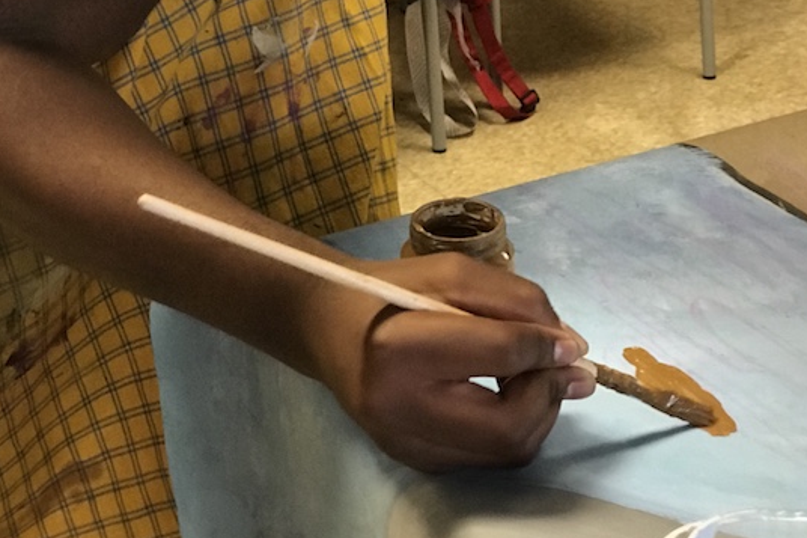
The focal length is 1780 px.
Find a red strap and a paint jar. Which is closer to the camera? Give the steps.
Red strap: at (499, 67), depth ≈ 186.9 cm
Paint jar: at (461, 231), depth ≈ 75.7 cm
Compare the depths: 75.7 < 186.9
Answer: paint jar
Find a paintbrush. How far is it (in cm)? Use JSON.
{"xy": [399, 299], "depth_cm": 67.0}
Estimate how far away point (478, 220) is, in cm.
75.5
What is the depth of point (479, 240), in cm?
73.8
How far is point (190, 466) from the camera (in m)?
0.872
